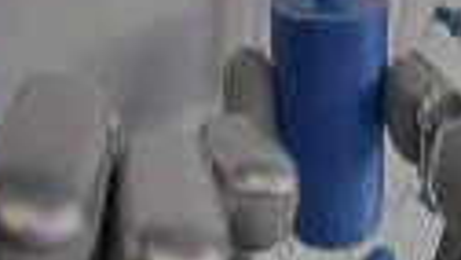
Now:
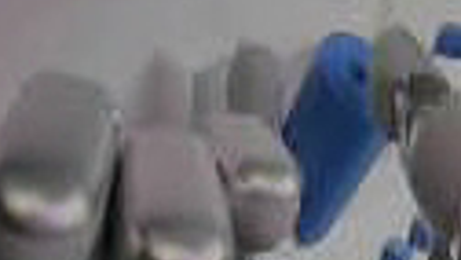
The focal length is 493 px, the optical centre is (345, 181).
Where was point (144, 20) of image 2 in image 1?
out of view
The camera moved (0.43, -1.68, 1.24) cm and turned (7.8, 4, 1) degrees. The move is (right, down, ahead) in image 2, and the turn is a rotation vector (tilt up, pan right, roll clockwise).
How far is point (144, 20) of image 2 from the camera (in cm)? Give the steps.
Same point in image 1: out of view, so can't triangulate
Depth: about 12.3 cm
